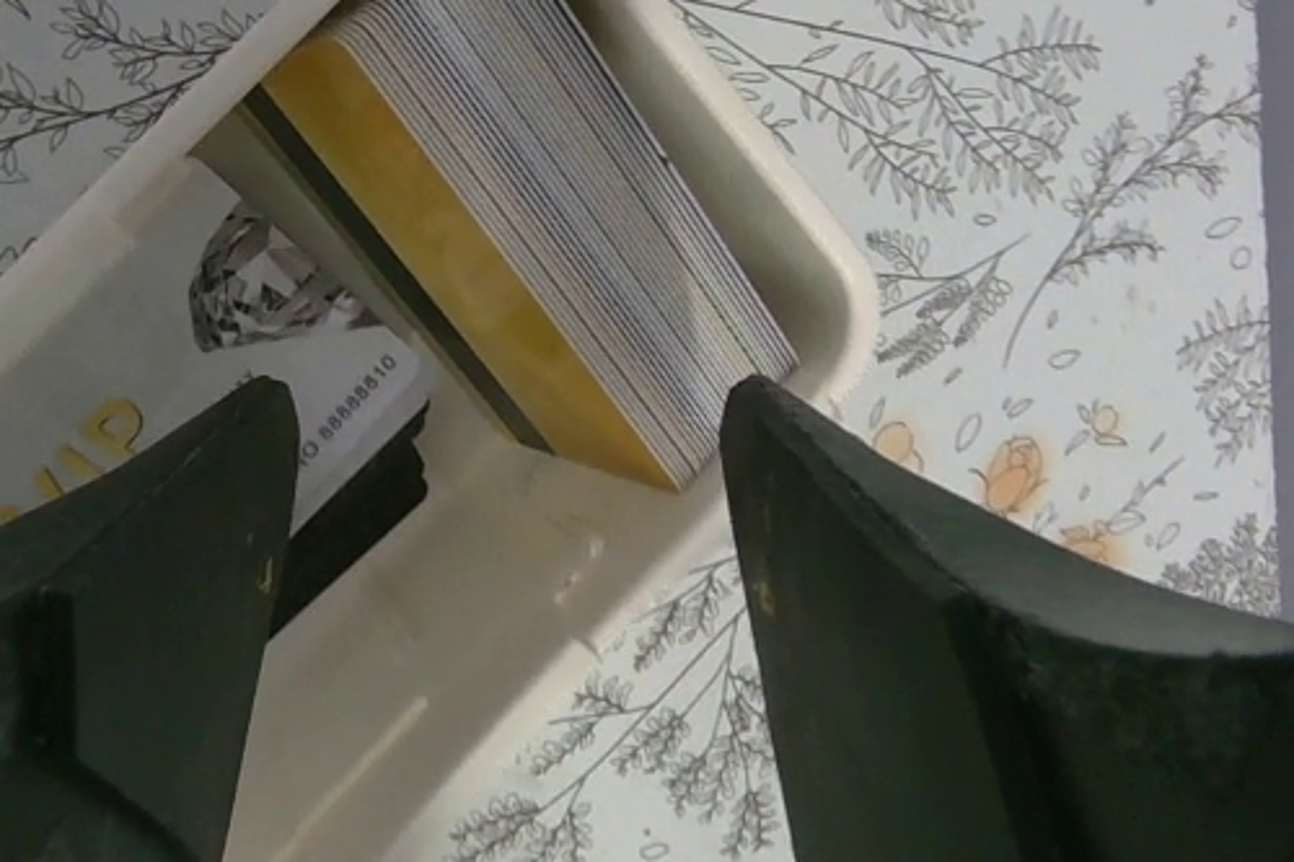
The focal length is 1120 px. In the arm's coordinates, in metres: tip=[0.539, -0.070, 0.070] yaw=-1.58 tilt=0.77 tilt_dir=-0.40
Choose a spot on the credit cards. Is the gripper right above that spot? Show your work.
Credit cards: at (544, 200)
Where the gripper would land: (428, 336)
Gap right in the picture ~ 0.009 m
Gap up in the picture ~ 0.025 m
Picture right, in the arm's axes = (cos(yaw), sin(yaw)) = (cos(-1.58), sin(-1.58)) = (-0.009, -1.000)
Picture up, in the arm's axes = (-sin(yaw), cos(yaw)) = (1.000, -0.009)
Move = gap right * picture right + gap up * picture up = 0.009 * (-0.009, -1.000) + 0.025 * (1.000, -0.009) = (0.025, -0.009) m
Target = tip + move = (0.539, -0.070) + (0.025, -0.009) = (0.564, -0.079) m
Length of the move = sqrt(0.025**2 + (-0.009)**2) = 0.027 m
Lined up (within 0.02 m)? 0.027 >= 0.02, so no
